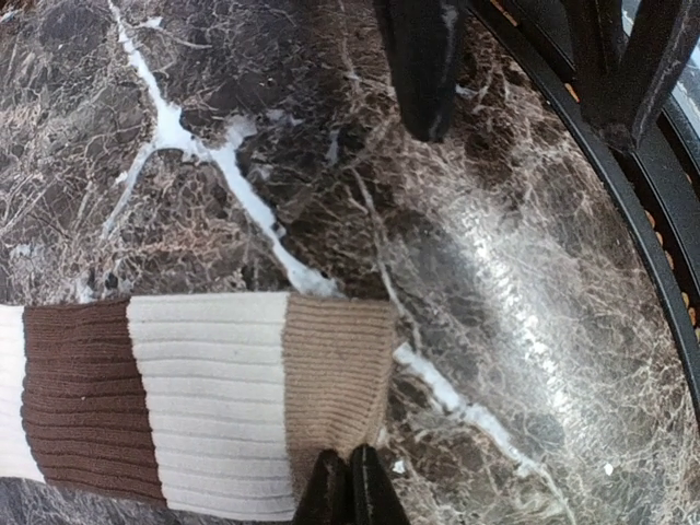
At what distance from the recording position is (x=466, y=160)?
10.2 centimetres

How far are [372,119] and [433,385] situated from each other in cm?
7.8

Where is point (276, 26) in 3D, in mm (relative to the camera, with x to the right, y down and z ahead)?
(-23, -84, 113)

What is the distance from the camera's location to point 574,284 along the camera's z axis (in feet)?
0.312

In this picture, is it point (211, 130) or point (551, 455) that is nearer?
point (551, 455)

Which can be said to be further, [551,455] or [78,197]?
[78,197]

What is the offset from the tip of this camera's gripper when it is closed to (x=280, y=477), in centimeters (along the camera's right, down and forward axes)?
(-2.0, 0.7, 0.3)

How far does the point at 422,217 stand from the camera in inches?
4.00

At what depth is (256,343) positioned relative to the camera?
0.098 meters

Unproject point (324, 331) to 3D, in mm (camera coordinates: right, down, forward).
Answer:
(-4, 18, 97)

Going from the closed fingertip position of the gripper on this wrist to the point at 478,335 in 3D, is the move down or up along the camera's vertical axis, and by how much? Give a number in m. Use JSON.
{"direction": "up", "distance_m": 0.035}

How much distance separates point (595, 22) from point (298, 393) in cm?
11.8

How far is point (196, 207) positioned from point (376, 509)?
0.311ft

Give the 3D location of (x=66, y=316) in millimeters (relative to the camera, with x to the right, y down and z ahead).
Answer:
(-98, 19, 108)

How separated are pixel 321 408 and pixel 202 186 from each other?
0.243 feet

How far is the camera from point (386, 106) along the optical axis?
106mm

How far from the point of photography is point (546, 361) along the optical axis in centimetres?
9.4

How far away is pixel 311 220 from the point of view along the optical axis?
0.343 ft

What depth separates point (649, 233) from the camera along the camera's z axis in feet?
0.307

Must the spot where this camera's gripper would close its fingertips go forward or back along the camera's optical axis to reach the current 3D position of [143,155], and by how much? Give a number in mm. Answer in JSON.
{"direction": "forward", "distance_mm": 20}

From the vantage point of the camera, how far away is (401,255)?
101mm

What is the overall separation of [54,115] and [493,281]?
182mm

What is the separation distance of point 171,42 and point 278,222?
0.089 meters

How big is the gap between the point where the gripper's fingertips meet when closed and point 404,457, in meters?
0.016
